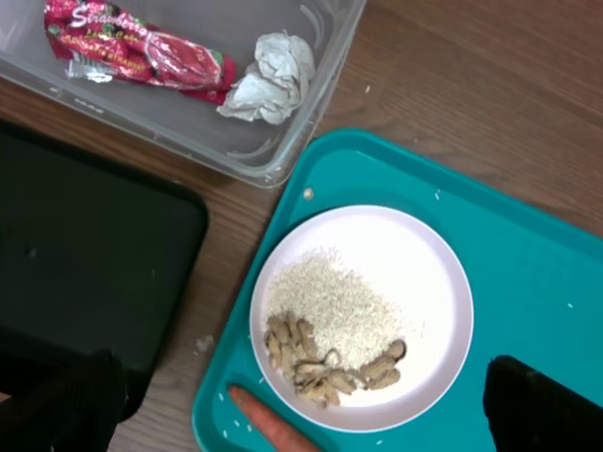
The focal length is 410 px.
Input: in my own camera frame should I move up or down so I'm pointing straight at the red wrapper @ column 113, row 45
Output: up
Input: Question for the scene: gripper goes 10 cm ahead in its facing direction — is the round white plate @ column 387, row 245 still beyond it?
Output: yep
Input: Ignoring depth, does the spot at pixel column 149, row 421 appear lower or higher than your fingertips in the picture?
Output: lower
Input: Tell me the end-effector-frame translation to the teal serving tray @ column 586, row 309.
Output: right by 25.8 cm, down by 16.0 cm and forward by 23.2 cm
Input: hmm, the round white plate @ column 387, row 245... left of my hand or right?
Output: right
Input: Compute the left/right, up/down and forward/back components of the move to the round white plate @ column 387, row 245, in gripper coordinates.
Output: right by 7.0 cm, down by 9.6 cm and forward by 23.8 cm
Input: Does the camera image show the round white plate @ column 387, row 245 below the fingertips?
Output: nope
